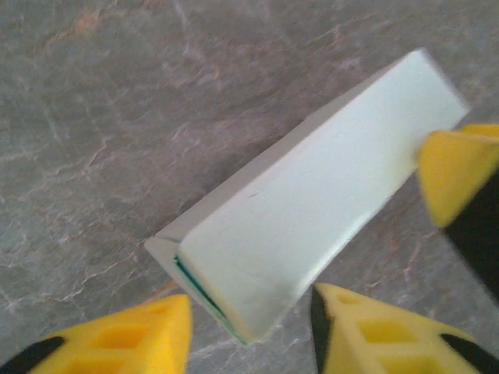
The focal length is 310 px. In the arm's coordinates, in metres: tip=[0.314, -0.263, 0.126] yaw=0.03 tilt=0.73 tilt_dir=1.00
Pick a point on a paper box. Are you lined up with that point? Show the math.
Paper box: at (312, 202)
Going straight down, the gripper lands at: (246, 299)
Offset right in the image: about 0.027 m
Offset up in the image: about 0.030 m
Image right, in the arm's axes = (cos(yaw), sin(yaw)) = (cos(0.03), sin(0.03)) = (1.000, 0.030)
Image up, in the arm's axes = (-sin(yaw), cos(yaw)) = (-0.030, 1.000)
Move = offset right * image right + offset up * image up = 0.027 * (1.000, 0.030) + 0.030 * (-0.030, 1.000) = (0.026, 0.031) m
Target = tip + move = (0.314, -0.263) + (0.026, 0.031) = (0.340, -0.232) m
Length of the move = sqrt(0.026^2 + 0.031^2) = 0.040 m
Lined up (within 0.02 m)? 0.040 >= 0.02, so no
